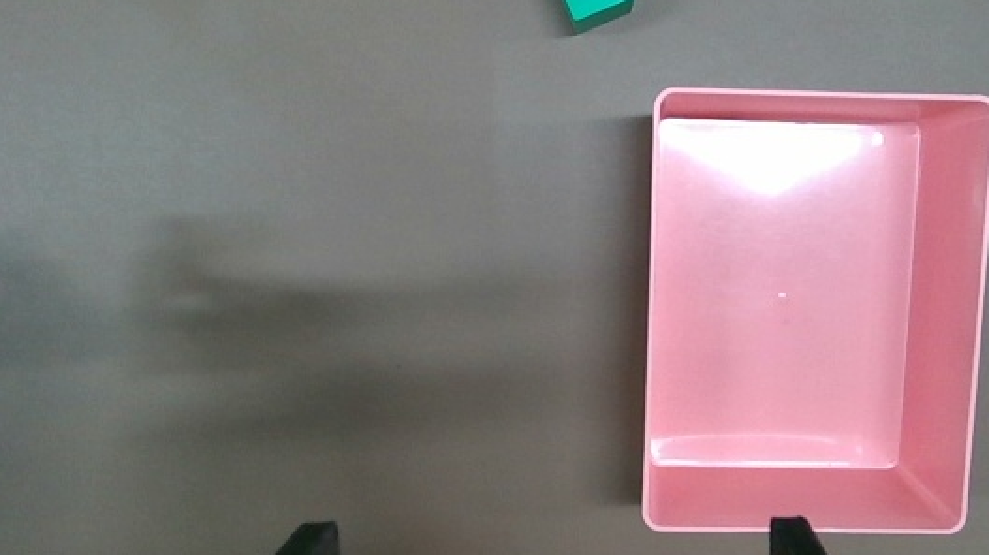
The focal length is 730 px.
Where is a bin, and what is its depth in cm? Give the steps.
Pixel: (971, 320)
Edge pixels: (648, 309), (983, 317)
Apparent span = sqrt((983 - 648)^2 + (317 - 309)^2) = 335 px
Physical span ≈ 25.8 cm
Distance from the camera = focal length * physical span / apparent span = 730 * 25.8 / 335 = 56.2 cm
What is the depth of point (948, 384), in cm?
56.9
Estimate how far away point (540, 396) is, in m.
0.63
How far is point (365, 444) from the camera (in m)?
0.64
